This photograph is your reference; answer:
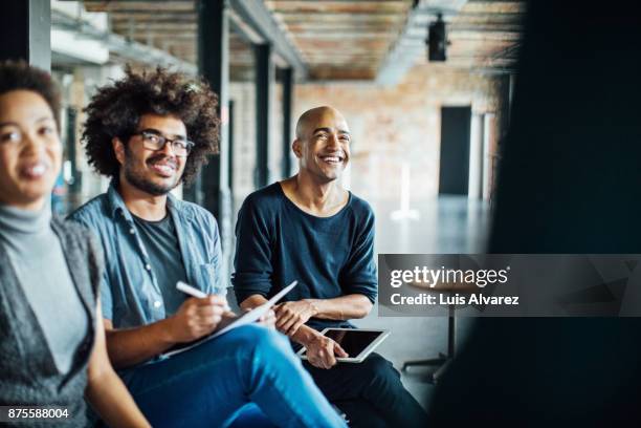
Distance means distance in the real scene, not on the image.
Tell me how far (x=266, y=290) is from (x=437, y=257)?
2.68 meters

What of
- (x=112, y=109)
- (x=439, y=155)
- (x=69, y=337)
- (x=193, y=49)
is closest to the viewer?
(x=69, y=337)

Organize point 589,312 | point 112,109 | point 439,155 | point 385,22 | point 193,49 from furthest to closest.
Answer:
point 439,155, point 193,49, point 385,22, point 589,312, point 112,109

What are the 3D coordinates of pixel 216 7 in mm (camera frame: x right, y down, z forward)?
(-888, -1754, 6336)

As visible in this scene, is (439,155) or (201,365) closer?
(201,365)

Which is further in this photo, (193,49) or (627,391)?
(193,49)

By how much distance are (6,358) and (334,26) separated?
9.68m

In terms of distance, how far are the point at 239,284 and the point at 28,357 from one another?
867 mm

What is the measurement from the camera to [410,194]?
1680 cm

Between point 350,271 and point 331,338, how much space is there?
0.79 ft

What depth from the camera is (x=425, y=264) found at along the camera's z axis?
373 centimetres

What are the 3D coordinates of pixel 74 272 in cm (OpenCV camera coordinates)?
(-44, 11, 134)

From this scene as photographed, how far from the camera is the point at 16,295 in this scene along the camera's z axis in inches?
49.8

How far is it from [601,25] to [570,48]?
0.55 feet

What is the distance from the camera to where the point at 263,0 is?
25.7 feet

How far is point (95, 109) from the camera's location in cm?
174

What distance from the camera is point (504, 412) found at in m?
1.91

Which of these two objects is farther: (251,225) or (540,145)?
(251,225)

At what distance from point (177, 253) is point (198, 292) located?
0.26 meters

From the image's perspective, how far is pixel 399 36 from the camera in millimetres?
9523

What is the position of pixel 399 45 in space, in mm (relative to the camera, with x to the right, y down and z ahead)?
(1051, -2234, 9883)

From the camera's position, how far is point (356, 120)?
17.0 m

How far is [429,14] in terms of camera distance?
24.5 feet
